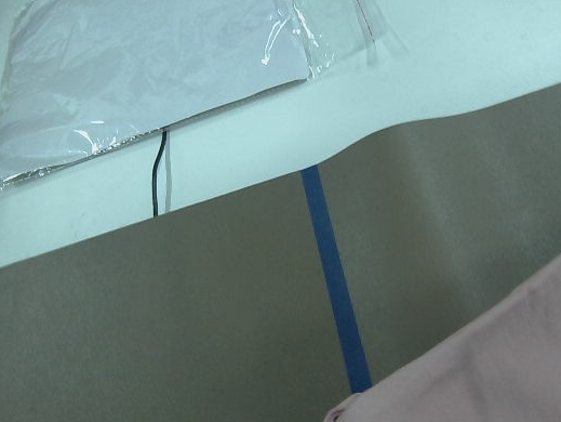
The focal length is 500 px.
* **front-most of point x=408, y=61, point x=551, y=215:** point x=551, y=215
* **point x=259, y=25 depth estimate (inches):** 19.7
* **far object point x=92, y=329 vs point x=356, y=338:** point x=92, y=329
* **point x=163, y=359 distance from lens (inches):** 10.3
